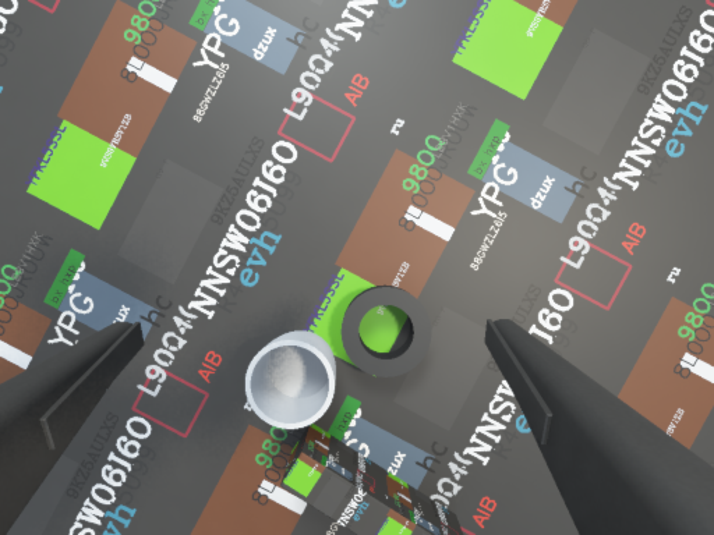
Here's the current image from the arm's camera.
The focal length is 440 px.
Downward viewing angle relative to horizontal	89 deg
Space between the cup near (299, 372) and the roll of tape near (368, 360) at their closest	0.3 in
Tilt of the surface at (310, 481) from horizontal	0 deg
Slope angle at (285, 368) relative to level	0 deg
